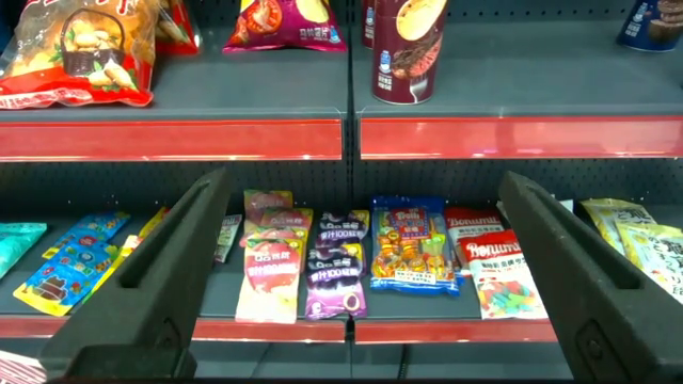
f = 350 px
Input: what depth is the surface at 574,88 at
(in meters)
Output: 0.357 m
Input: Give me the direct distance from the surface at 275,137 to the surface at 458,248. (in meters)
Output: 0.485 m
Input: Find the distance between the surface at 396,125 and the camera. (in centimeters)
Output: 32.9 cm
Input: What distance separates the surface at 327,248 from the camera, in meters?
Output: 0.713 m
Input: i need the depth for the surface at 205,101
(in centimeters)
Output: 35.8 cm
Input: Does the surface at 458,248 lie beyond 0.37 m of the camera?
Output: Yes
